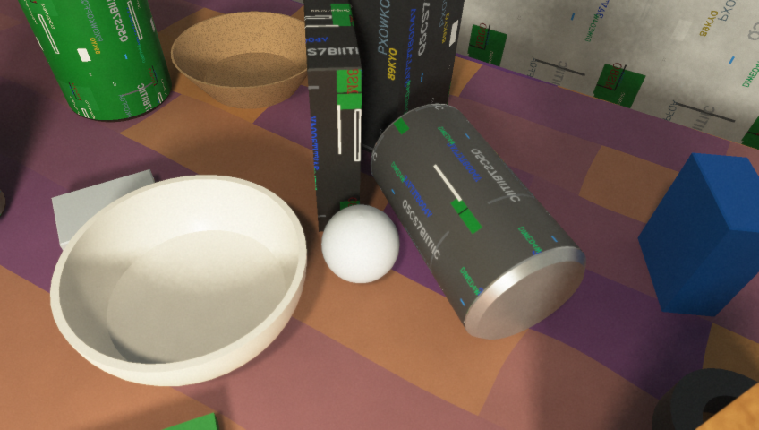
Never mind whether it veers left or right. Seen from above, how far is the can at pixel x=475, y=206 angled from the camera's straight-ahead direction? 26°
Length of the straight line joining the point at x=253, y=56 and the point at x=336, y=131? 22 cm
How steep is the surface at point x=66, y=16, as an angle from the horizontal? 90°
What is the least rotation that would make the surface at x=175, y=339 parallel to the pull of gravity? 90°
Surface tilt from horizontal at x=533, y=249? 6°
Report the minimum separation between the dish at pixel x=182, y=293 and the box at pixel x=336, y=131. 2 cm
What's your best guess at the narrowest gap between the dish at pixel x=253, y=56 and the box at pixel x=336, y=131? 4 cm
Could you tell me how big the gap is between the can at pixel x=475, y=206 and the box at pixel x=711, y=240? 6 cm
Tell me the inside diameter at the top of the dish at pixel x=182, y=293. 11 cm
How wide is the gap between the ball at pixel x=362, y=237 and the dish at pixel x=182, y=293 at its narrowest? 1 cm
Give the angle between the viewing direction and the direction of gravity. 43°
